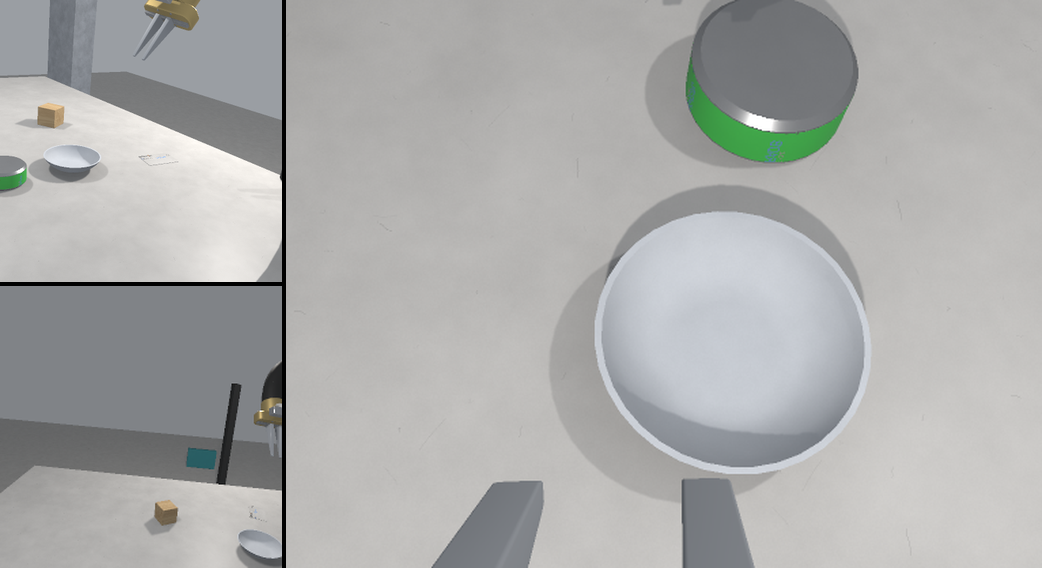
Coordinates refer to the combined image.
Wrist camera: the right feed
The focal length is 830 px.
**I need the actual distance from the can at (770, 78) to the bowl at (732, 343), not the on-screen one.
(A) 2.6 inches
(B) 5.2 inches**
(B) 5.2 inches

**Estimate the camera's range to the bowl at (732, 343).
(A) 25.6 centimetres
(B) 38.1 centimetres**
(B) 38.1 centimetres

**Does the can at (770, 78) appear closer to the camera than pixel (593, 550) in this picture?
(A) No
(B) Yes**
(A) No

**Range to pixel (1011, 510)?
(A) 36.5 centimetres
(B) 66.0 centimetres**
(A) 36.5 centimetres

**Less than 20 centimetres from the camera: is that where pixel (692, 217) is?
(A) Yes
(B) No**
(B) No

